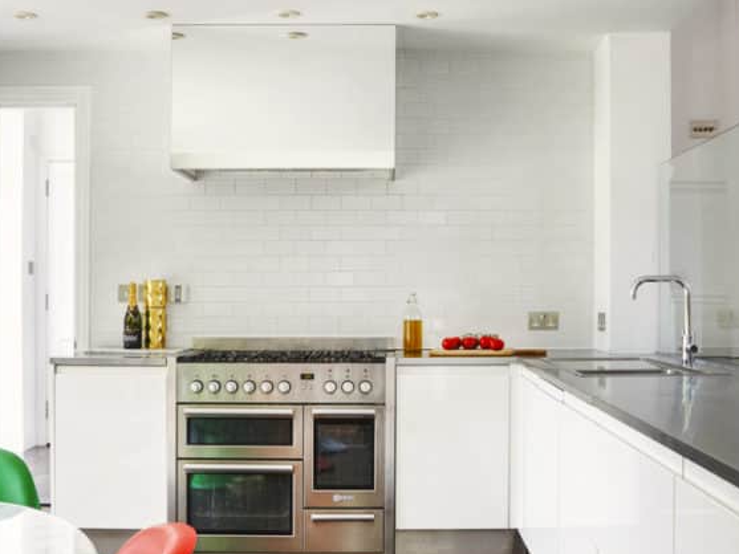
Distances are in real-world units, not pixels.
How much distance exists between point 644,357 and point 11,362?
4589 mm

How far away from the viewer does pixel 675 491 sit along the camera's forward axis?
1.61 metres

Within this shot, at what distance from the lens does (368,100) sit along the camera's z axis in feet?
13.6

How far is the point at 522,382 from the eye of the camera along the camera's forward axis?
3.70 metres

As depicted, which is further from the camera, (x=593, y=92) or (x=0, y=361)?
(x=0, y=361)

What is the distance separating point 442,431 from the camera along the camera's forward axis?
387 centimetres

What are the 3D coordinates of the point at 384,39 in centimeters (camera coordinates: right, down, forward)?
(7, -111, 413)

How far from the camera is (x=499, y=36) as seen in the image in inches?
168

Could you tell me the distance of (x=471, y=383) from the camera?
3888 mm

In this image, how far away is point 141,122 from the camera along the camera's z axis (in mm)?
4603

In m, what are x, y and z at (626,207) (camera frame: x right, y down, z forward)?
(1.26, -0.34, 4.29)

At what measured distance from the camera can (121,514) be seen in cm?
392

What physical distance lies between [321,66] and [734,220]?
1966 millimetres

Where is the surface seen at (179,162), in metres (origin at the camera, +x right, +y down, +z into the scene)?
(-0.89, -0.54, 4.14)

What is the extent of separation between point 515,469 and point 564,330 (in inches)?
38.8

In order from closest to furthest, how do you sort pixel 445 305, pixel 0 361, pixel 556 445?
1. pixel 556 445
2. pixel 445 305
3. pixel 0 361

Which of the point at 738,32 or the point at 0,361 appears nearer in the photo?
the point at 738,32

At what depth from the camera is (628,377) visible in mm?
2909

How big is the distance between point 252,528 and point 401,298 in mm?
1391

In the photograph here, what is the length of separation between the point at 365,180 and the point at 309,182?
11.4 inches

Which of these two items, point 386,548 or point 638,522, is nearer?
point 638,522

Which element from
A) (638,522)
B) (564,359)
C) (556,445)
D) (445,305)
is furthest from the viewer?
(445,305)

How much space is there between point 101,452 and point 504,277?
216 cm
